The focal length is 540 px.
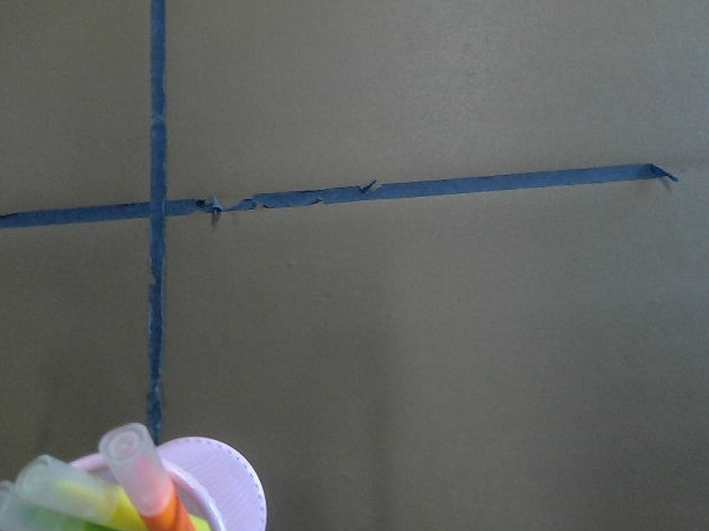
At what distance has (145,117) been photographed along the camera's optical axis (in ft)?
1.14

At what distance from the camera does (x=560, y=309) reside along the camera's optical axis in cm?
31.6

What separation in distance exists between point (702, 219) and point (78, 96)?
40.0cm

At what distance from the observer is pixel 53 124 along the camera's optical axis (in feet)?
1.14

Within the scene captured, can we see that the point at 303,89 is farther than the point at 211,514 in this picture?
Yes

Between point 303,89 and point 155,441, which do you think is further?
point 303,89

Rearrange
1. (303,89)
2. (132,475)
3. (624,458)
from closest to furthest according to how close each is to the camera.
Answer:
(132,475), (624,458), (303,89)

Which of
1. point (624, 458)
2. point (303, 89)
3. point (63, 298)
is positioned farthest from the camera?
point (303, 89)

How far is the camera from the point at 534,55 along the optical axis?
1.154ft

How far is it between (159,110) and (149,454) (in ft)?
0.77

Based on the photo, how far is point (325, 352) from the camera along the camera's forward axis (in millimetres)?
313

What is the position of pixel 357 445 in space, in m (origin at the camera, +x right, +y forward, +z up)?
(0.002, 0.303, -0.101)

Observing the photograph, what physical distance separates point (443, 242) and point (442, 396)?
3.56 inches

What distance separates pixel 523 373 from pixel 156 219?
237 millimetres

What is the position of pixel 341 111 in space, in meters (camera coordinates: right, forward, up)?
(-0.009, 0.345, 0.099)

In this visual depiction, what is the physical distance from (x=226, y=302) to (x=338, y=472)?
116mm

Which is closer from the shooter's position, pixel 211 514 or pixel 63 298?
pixel 211 514

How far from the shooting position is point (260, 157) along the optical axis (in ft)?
1.11

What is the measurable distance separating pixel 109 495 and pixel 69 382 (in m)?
0.13

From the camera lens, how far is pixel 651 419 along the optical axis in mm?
303

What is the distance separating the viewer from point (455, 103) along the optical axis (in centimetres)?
34.5

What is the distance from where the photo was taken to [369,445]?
11.91 inches

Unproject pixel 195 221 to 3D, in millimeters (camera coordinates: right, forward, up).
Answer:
(-98, 331, 27)
